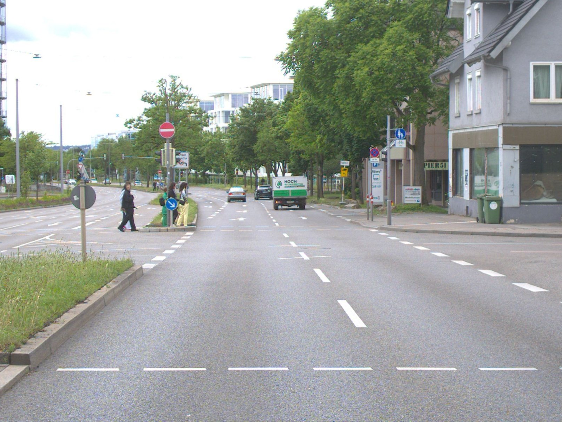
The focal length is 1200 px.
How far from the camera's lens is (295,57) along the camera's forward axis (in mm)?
63100

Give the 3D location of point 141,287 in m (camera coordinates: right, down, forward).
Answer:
(-2.03, 1.11, 17.50)

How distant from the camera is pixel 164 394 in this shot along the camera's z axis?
349 inches

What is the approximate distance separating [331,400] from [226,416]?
1009 millimetres

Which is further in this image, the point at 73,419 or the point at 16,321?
the point at 16,321

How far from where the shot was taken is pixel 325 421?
800cm

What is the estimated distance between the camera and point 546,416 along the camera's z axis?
814cm

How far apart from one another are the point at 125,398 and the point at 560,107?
37.2 m

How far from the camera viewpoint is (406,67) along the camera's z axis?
190 ft

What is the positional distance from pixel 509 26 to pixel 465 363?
124ft

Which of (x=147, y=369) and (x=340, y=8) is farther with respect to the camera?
(x=340, y=8)

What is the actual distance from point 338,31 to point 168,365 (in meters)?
51.4

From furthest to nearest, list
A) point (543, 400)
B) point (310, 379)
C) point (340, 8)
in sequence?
point (340, 8)
point (310, 379)
point (543, 400)

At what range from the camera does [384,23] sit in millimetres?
60257

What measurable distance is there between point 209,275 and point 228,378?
10.5 meters

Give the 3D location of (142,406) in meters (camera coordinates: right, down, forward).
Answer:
(-0.97, 1.36, 8.43)

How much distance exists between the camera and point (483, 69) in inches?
1943

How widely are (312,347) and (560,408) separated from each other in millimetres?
3452

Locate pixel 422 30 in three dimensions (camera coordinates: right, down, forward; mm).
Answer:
(6991, -8909, 59777)

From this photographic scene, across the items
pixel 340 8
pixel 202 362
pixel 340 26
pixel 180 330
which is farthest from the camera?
pixel 340 8

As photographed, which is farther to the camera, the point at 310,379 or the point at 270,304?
the point at 270,304

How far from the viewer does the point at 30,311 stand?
37.1 feet

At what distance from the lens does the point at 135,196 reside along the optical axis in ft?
143
